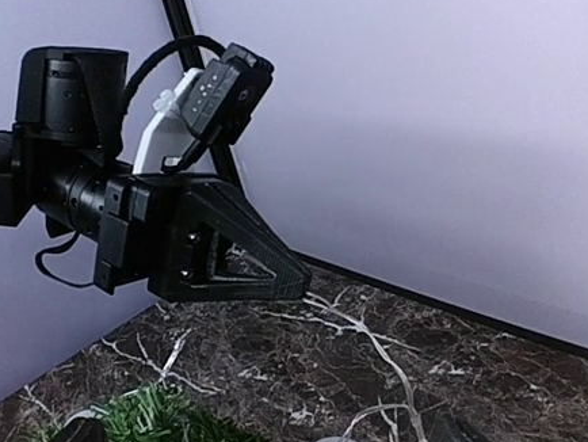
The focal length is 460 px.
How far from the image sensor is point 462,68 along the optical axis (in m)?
0.471

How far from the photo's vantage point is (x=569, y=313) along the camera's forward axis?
501 mm

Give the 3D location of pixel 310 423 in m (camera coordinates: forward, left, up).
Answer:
(0.503, -0.022, -0.234)

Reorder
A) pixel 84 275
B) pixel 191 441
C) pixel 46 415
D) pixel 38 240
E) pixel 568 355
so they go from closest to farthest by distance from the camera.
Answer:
pixel 191 441
pixel 568 355
pixel 46 415
pixel 38 240
pixel 84 275

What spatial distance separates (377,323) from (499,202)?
23.6 centimetres

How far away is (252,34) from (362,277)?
1.408 feet

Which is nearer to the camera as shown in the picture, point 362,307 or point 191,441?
point 191,441

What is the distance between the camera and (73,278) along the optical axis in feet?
2.438

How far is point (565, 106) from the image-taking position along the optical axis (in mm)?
403

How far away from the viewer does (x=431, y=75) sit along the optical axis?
50.5 cm

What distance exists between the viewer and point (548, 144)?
17.19 inches

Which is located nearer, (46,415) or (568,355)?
(568,355)

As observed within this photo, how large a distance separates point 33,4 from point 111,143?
52.6 cm

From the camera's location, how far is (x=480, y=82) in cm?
46.4

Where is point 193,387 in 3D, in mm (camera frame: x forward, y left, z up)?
(598, 136, -228)

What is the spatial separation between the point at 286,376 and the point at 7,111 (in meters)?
0.575

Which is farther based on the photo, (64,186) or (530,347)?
(530,347)

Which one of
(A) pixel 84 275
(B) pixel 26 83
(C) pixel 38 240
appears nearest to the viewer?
(B) pixel 26 83

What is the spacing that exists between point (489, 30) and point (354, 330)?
0.421 metres

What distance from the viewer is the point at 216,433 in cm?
21.5

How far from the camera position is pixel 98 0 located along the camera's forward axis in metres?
0.676

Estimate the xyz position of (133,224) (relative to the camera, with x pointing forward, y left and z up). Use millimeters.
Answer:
(226, 81, -2)

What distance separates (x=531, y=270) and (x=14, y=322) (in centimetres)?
79.3
